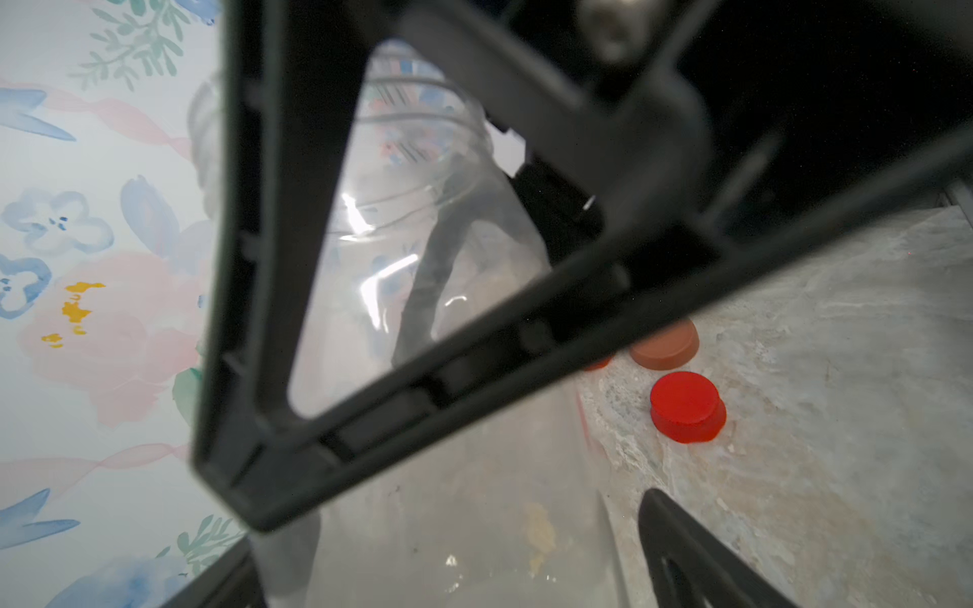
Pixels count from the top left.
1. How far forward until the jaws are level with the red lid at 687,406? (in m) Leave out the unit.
0.214
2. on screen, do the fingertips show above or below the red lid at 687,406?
below
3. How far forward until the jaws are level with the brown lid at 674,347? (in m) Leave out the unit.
0.297
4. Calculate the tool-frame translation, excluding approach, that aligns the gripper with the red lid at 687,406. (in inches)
right by 8.6; down by 6.3
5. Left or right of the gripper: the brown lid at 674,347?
right
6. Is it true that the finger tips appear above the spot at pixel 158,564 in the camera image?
yes
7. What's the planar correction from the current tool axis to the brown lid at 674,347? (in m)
right by 0.243; down by 0.144
